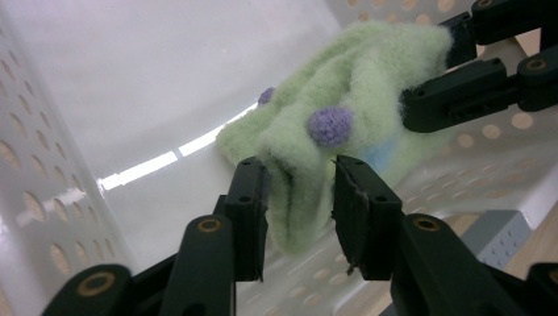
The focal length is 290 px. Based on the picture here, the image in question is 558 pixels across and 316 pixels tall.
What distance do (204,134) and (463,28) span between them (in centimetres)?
14.2

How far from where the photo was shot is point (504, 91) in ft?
0.366

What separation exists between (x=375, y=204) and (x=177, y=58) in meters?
0.147

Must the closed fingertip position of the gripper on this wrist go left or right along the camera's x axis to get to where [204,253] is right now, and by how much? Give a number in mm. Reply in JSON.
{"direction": "left", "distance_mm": 24}

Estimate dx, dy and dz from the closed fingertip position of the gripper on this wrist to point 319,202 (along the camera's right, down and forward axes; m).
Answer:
(0.008, 0.012, 0.013)

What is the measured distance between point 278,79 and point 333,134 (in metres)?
0.084

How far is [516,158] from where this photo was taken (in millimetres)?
150

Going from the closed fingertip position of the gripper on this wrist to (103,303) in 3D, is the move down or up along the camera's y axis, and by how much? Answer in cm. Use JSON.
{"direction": "down", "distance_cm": 1.6}

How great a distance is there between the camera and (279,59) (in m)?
0.191

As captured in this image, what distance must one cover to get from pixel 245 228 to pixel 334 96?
0.080 meters

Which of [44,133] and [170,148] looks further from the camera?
[170,148]

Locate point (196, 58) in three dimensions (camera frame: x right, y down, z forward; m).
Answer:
(-0.050, -0.060, 0.172)

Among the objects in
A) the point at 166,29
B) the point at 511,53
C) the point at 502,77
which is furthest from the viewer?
the point at 166,29

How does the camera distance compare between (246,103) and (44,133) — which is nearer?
(44,133)

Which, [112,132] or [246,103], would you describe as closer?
[112,132]

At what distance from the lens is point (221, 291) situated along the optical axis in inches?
1.87

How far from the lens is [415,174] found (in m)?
0.200

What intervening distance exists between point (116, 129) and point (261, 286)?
112mm

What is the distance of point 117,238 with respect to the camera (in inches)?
5.28

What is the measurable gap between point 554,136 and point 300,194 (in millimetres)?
131

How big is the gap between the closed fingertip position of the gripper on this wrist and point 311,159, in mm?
9

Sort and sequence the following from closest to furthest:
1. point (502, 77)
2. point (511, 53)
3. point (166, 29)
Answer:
point (502, 77) < point (511, 53) < point (166, 29)

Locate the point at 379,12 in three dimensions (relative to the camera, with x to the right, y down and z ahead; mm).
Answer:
(67, -97, 189)

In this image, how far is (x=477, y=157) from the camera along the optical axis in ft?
0.570

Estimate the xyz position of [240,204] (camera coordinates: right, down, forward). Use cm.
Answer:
(-1.0, 1.2, 7.2)

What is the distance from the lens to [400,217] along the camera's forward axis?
0.068 m

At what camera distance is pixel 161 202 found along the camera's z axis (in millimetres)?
147
